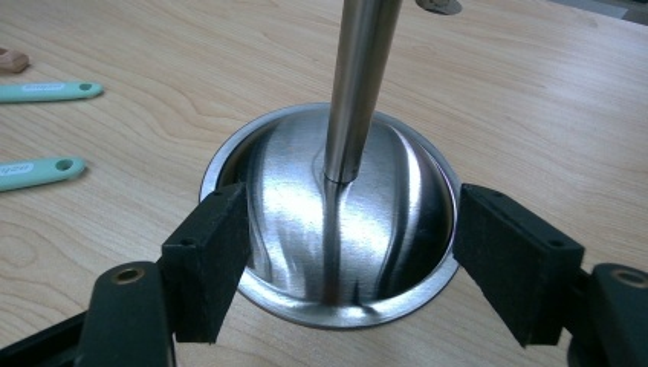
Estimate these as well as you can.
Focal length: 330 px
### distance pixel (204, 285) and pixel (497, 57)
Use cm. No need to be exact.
31 cm.

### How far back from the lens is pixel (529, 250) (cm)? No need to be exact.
7 cm.

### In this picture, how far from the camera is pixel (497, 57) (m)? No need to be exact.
0.29 m.

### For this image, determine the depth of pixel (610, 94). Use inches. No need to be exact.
10 in.

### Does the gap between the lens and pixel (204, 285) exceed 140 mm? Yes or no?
No.

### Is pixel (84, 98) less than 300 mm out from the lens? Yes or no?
Yes.

